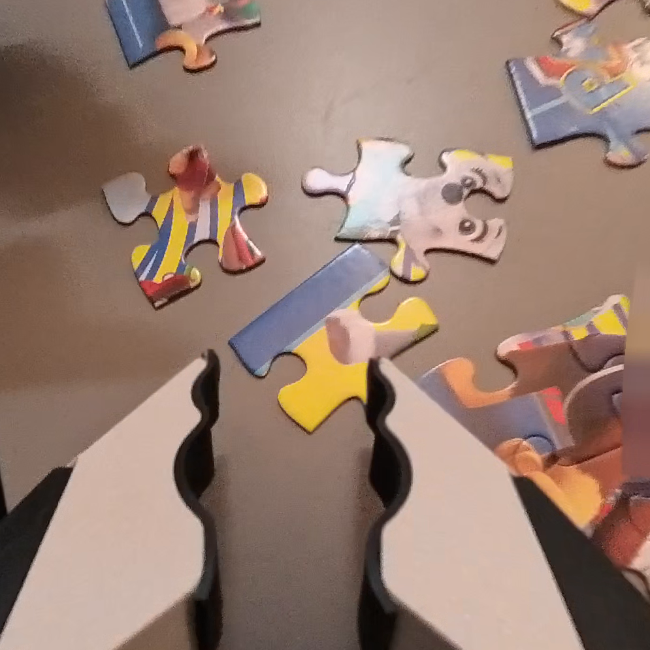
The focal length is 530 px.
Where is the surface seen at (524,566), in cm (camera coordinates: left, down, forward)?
(-2.8, 3.5, 7.2)

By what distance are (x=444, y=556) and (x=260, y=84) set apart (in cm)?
20.9

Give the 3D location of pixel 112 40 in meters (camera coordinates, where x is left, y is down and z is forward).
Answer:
(0.092, -0.119, 0.242)

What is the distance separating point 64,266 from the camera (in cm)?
19.7

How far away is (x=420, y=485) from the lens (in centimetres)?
8.7

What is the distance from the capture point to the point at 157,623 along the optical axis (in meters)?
0.060

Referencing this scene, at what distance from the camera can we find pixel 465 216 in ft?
0.666

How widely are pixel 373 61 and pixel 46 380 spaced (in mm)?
180

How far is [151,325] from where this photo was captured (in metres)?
0.188

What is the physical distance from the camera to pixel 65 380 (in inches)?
7.03

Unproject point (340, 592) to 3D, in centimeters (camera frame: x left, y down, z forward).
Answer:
(-0.4, 8.2, 15.0)

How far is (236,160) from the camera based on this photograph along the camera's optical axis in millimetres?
217

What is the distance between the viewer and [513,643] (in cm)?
6.1

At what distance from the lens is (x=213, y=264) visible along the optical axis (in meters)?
0.198
